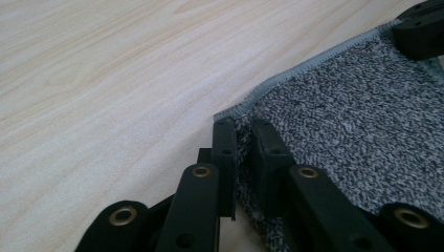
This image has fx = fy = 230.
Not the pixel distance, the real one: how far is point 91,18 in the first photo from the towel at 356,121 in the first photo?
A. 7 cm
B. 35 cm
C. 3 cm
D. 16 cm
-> D
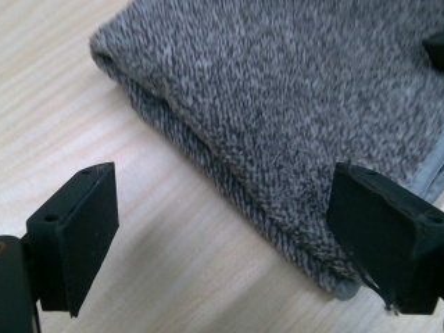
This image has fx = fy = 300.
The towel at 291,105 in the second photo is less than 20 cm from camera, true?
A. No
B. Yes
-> B
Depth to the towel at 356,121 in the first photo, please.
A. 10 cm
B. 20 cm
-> A
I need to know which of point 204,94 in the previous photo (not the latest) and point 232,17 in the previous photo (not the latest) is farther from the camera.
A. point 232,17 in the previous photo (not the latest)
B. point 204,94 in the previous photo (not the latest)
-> A
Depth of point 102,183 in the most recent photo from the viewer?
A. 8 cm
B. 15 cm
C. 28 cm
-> A
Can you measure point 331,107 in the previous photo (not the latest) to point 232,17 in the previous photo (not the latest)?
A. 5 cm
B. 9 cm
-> B
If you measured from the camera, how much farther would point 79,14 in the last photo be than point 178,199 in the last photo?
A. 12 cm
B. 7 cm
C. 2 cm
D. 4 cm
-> D
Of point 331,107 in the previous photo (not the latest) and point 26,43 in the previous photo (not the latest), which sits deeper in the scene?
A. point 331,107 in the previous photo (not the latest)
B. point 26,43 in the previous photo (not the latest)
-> B
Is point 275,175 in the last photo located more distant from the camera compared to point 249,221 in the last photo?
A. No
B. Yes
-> A
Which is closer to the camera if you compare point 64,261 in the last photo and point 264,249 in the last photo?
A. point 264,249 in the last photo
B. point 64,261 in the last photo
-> B
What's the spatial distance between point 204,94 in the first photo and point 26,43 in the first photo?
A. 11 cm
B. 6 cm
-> A
